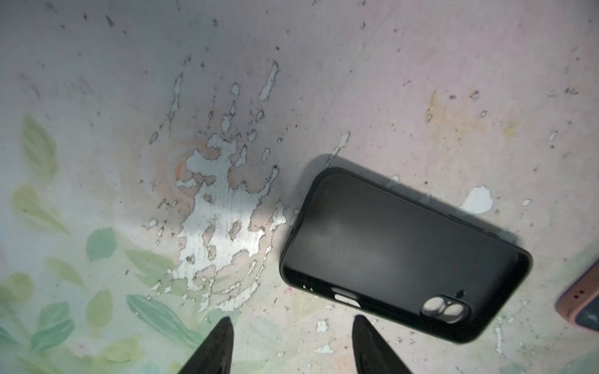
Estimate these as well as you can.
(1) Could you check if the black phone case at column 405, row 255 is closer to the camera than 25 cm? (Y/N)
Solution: Y
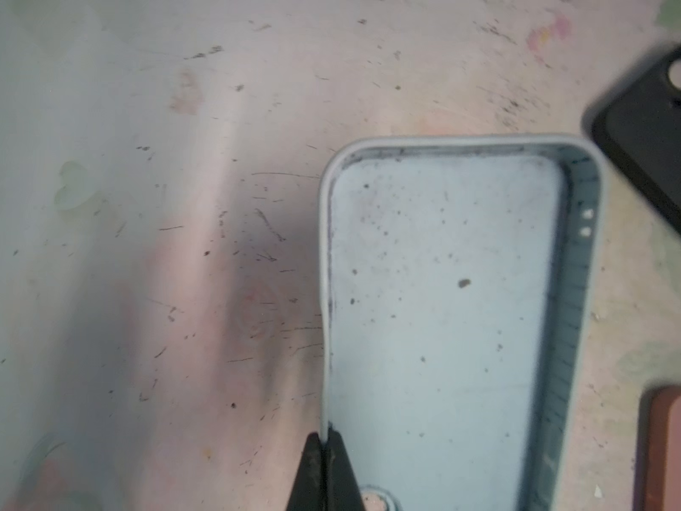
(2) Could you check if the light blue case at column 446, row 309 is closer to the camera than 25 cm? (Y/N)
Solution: Y
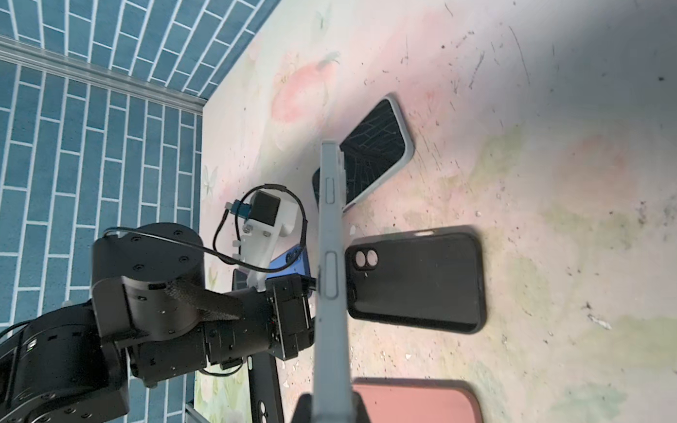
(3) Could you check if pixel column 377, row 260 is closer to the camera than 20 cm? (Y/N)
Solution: N
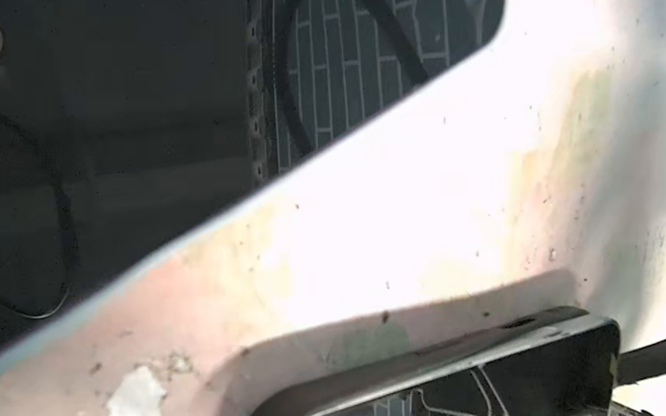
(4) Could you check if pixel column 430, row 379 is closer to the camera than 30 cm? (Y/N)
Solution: Y
